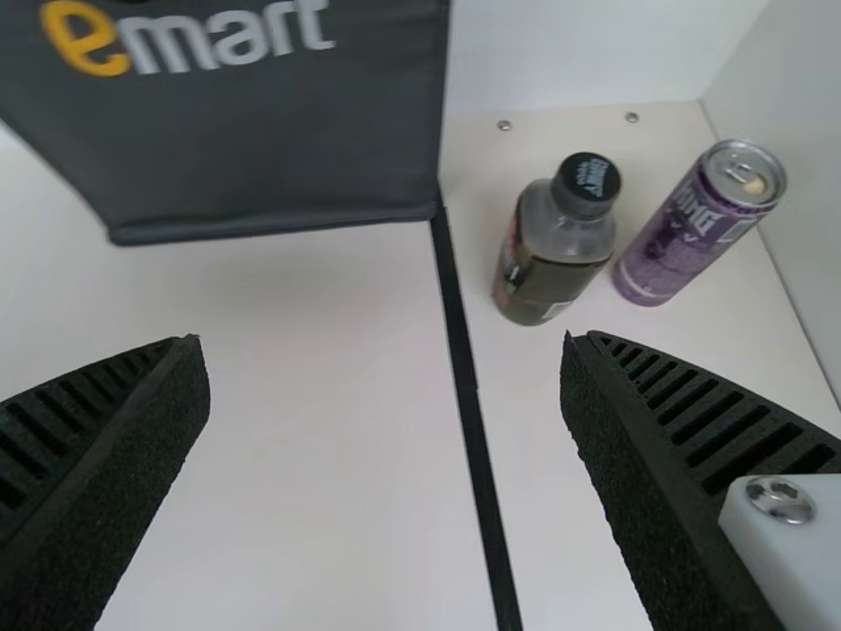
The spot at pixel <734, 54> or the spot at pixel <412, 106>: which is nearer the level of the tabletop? the spot at pixel <734, 54>
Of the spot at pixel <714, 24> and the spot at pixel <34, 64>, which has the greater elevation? the spot at pixel <34, 64>
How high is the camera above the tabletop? 408 millimetres
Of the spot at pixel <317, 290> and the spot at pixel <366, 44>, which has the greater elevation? the spot at pixel <366, 44>
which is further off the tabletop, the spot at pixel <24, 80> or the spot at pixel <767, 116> the spot at pixel <24, 80>
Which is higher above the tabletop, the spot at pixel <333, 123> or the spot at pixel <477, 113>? the spot at pixel <333, 123>
